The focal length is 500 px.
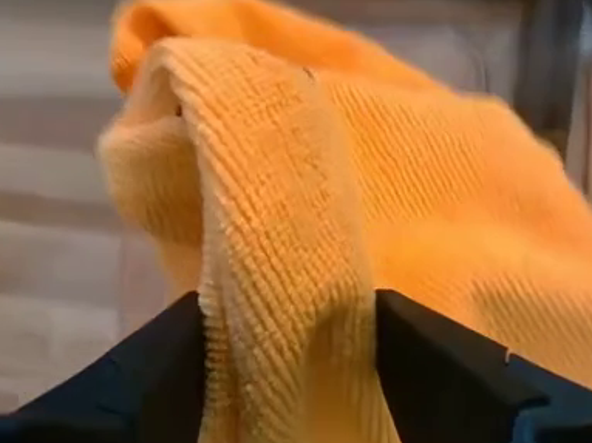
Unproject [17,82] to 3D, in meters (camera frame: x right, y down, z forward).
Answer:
(-0.161, -0.081, 0.276)

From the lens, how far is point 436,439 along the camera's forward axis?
0.080 m

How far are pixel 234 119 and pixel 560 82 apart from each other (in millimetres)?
223

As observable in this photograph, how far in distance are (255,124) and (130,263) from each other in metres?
0.199

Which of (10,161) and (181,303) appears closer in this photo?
(181,303)

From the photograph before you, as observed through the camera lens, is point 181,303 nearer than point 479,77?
Yes

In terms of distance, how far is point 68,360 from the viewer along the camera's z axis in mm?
276

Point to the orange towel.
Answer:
(367, 212)

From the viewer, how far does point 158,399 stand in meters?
0.064

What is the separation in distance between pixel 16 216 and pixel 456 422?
0.276 metres

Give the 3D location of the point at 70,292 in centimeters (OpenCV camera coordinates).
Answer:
(-12.9, 4.1, 27.6)

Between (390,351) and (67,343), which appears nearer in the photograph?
(390,351)

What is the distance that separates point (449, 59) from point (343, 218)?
19.6 centimetres

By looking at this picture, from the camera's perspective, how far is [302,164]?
10.2 cm

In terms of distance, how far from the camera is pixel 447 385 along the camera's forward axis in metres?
0.077

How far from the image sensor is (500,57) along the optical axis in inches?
10.51

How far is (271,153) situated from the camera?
0.099 meters

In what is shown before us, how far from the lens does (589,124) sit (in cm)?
26.2
